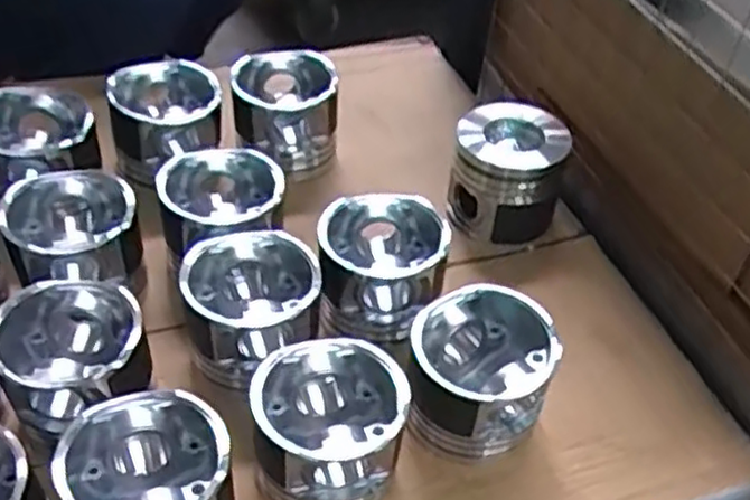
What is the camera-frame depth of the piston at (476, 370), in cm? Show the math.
Edge pixels: (483, 283), (483, 458)
Real size parallel to the image plane ≈ 14.2 cm
Size in the image = 458 - 283 = 175 px
Focal length ≈ 800 px
Distance from the camera = focal length · real size / size in the image = 800 · 14.2 / 175 = 64.9 cm
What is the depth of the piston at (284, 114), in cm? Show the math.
Edge pixels: (298, 49), (298, 181)
Real size parallel to the image plane ≈ 14.5 cm
Size in the image = 181 - 49 = 132 px
Distance from the camera = focal length · real size / size in the image = 800 · 14.5 / 132 = 87.9 cm
